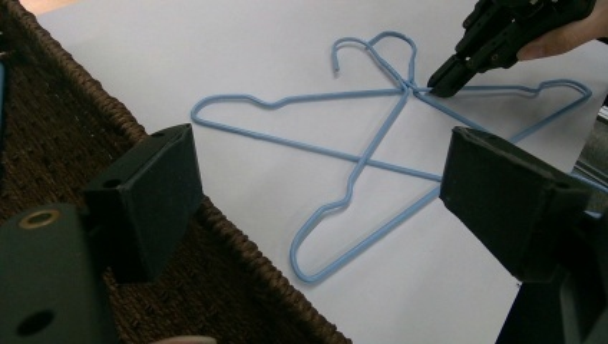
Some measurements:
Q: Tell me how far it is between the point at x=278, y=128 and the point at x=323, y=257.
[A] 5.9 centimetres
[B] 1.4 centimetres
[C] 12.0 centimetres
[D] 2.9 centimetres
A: C
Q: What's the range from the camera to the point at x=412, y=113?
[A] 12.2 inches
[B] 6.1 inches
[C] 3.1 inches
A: A
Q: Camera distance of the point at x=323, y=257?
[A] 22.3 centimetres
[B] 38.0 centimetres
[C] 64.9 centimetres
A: A
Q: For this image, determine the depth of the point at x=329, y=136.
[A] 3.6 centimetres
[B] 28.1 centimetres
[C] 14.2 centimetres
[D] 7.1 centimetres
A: B
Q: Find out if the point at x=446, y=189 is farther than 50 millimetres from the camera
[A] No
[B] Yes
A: B
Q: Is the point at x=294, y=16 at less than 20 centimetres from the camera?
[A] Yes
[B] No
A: B
